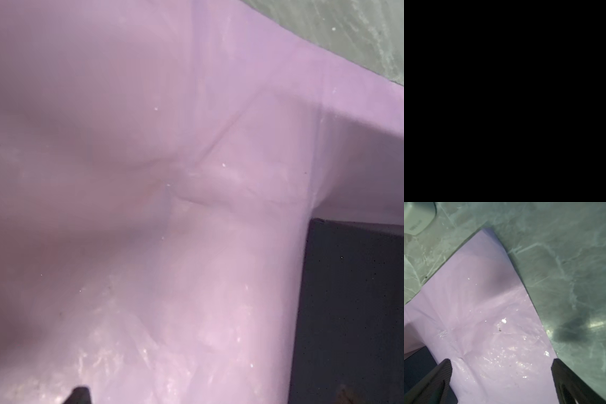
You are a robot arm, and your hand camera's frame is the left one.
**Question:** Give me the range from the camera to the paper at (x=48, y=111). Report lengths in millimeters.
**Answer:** 111mm.

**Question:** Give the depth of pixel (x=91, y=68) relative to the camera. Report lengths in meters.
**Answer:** 0.116m.

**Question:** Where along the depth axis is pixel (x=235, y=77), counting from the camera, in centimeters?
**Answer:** 14.7cm.

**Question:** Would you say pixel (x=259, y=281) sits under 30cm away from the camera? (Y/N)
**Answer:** Y.

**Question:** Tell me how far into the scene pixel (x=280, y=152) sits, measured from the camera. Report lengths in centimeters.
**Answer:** 16.2cm.

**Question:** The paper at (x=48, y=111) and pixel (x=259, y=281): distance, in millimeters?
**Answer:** 107mm.

